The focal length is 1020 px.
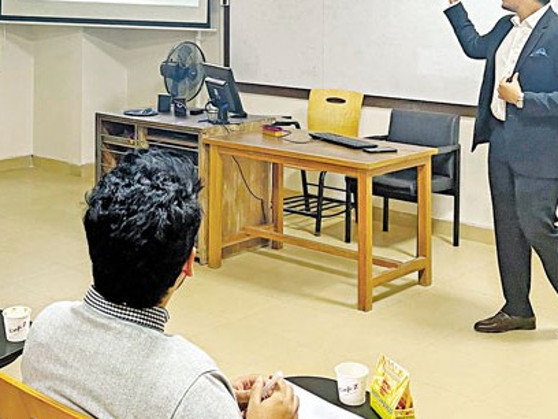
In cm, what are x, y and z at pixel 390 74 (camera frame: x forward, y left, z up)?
(605, -65, 79)

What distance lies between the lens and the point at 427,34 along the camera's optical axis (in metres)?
5.85

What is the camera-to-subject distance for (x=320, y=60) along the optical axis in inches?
250

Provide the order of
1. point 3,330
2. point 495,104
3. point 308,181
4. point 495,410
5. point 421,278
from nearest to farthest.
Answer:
1. point 3,330
2. point 495,410
3. point 495,104
4. point 421,278
5. point 308,181

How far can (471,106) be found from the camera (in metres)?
5.77

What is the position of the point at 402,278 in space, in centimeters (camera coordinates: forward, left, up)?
(512, -61, -34)

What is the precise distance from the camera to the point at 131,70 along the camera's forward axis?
295 inches

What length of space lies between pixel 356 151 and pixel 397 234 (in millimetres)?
1290

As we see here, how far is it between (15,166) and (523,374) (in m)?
4.90

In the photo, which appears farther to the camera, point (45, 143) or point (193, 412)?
point (45, 143)

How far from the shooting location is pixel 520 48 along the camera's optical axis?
13.4ft

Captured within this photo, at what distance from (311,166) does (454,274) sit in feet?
3.36

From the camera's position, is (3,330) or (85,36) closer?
(3,330)

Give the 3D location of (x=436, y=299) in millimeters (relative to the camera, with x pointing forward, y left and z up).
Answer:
(4760, -722, -412)

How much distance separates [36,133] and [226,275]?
10.7 ft

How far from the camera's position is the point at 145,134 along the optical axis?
18.3ft

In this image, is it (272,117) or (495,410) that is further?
(272,117)

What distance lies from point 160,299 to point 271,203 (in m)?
3.96

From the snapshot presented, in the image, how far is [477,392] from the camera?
11.9ft

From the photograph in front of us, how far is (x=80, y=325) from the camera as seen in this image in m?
1.61

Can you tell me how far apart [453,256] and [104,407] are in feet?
13.8

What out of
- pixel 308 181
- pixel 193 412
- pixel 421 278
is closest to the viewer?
pixel 193 412

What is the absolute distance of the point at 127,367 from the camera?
153cm
